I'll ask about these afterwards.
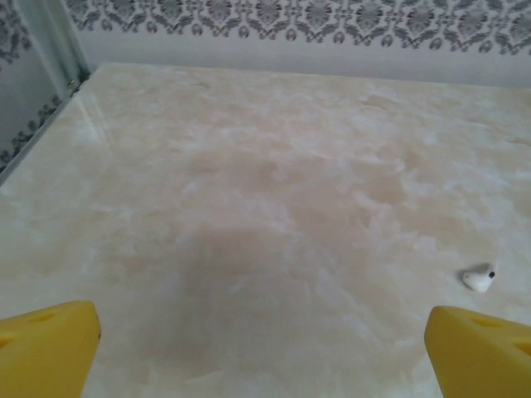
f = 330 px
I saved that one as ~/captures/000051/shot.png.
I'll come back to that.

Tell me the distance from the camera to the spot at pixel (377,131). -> 353 mm.
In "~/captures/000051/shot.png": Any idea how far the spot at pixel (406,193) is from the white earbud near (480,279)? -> 94 mm.
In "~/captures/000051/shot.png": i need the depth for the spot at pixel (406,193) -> 296 mm.
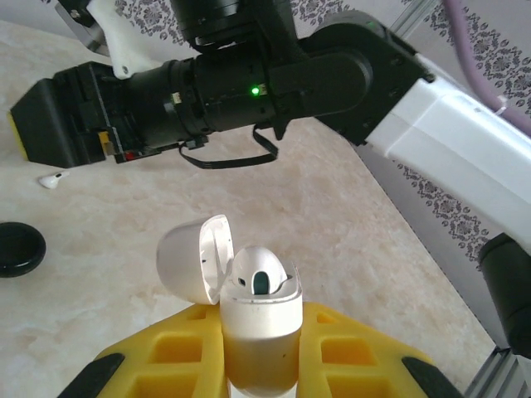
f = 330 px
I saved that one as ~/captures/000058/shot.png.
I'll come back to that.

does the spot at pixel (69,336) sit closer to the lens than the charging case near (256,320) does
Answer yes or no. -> No.
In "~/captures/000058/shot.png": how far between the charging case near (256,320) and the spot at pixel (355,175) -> 732 mm.
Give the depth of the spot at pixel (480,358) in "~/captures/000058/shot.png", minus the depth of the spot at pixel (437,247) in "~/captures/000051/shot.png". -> 319 mm.
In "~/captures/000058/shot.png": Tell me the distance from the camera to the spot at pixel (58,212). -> 325 mm.
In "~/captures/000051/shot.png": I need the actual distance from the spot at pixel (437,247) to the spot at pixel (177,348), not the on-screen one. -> 208 mm.
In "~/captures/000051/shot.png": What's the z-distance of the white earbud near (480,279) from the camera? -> 229 mm.
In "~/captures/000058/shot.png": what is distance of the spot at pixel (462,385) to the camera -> 505 mm.
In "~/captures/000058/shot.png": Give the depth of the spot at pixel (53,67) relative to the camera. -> 441 mm.
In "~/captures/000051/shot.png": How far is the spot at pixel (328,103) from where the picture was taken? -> 386 mm.
